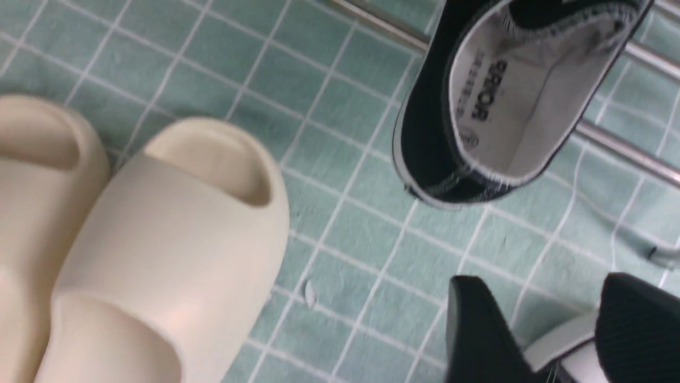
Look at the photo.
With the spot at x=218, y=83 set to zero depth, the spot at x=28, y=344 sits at -6.3 cm.
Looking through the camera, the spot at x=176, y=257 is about 25.7 cm away.
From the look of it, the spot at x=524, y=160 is 22.2 cm from the camera.
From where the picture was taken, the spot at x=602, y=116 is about 34.8 cm away.
